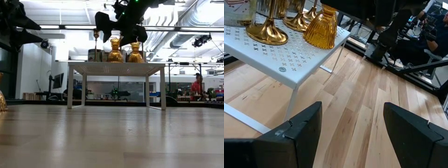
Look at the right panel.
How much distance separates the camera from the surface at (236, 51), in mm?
Its depth is about 209 mm.

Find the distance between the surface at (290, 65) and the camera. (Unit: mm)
Roughly 226 mm from the viewpoint.

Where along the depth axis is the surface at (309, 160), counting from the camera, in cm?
7.9 cm, roughly.

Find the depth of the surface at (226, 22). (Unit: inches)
It's 9.4 in away.

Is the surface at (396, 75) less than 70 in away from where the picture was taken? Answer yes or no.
yes

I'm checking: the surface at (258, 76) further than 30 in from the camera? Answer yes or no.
no

